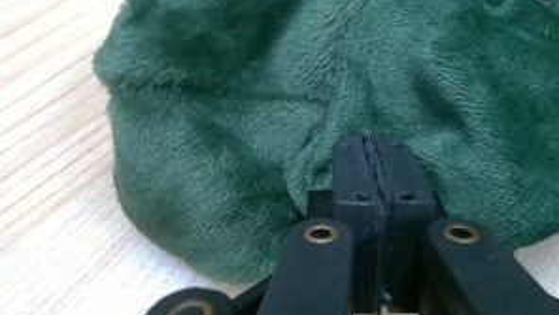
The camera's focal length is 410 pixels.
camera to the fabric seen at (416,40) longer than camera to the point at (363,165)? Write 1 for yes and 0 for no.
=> 1
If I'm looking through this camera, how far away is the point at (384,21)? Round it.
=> 0.12 metres.
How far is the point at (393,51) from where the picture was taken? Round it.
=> 0.11 metres.
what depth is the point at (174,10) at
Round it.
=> 0.11 metres.
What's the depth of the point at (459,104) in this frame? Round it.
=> 0.10 metres.
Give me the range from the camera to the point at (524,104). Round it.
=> 0.10 metres.
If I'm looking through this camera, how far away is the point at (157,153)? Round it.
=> 0.12 metres.
